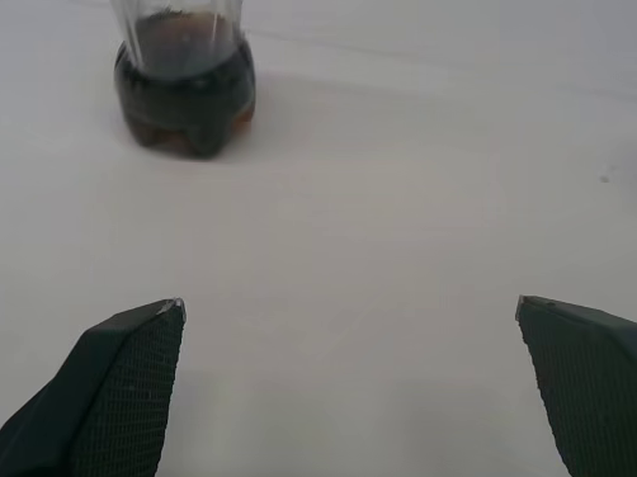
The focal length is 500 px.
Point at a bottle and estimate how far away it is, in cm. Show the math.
Pixel: (183, 64)
Endpoints: (115, 62), (249, 49)
Apparent size = sqrt((249 - 115)^2 + (62 - 49)^2) = 135 px
Actual size ≈ 5.4 cm
Distance from the camera = focal length * actual size / apparent size = 500 * 5.4 / 135 = 20.0 cm
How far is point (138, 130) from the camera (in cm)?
20.6
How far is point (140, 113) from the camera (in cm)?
19.8
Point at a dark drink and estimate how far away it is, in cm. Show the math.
Pixel: (187, 89)
Endpoints: (116, 84), (254, 84)
Apparent size = 254 - 116 = 138 px
Actual size ≈ 5.5 cm
Distance from the camera = focal length * actual size / apparent size = 500 * 5.5 / 138 = 19.9 cm
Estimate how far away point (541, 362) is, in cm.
9.3
